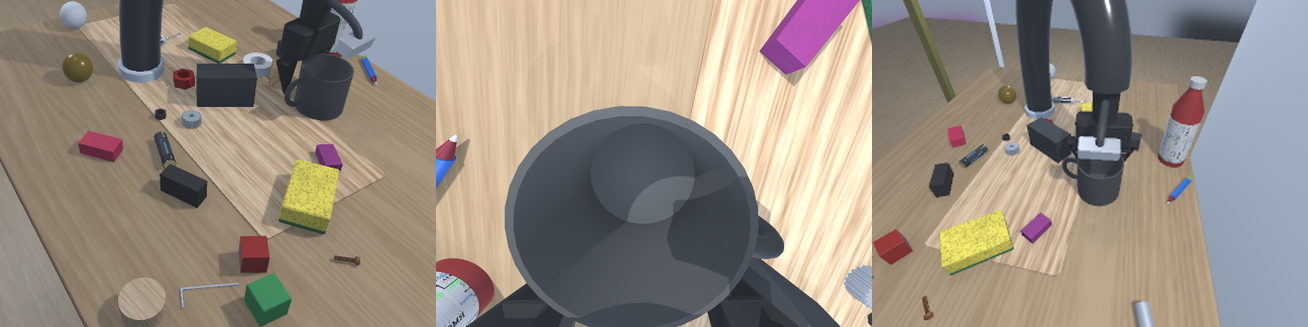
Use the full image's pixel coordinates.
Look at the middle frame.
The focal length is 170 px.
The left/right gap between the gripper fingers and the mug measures 0.007 meters to the left.
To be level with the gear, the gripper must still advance 0.006 meters.
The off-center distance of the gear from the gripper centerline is 0.205 meters to the right.
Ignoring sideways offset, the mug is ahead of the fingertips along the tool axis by 0.010 meters.
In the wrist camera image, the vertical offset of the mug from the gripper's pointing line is 0.013 meters up.
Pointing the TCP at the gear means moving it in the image down.
